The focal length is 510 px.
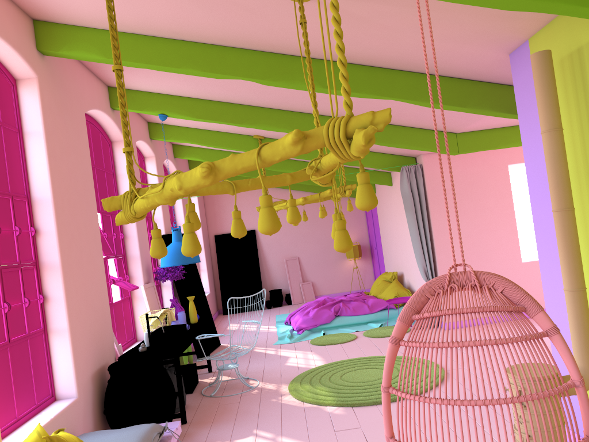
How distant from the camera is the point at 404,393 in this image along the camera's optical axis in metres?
2.12

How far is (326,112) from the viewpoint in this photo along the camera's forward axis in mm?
6574

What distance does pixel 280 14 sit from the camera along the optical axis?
388 cm

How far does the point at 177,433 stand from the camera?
4.57 meters

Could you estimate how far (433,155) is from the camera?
848cm

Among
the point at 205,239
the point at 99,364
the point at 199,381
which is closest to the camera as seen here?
the point at 99,364

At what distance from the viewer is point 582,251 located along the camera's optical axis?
3448 millimetres

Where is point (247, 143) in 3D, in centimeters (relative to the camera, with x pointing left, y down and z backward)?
(81, -143, -871)

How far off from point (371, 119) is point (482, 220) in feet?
23.1

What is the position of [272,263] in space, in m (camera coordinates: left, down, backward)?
(0.62, 1.02, -14.36)

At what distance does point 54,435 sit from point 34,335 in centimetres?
127

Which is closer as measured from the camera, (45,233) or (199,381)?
(45,233)

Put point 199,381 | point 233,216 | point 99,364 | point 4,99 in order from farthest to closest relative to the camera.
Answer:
point 199,381 > point 99,364 > point 4,99 > point 233,216

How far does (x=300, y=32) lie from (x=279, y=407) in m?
3.90

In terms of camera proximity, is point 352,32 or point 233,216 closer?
point 233,216

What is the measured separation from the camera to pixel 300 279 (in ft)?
46.8

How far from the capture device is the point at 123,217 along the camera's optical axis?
3.15 m

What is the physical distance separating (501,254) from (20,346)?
7157 millimetres

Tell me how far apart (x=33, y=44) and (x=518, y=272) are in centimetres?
760

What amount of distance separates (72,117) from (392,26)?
3.38 m

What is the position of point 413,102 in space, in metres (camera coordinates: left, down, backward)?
(-1.11, -1.16, -4.77)

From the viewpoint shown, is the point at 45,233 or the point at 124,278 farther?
the point at 124,278

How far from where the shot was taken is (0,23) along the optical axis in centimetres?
402
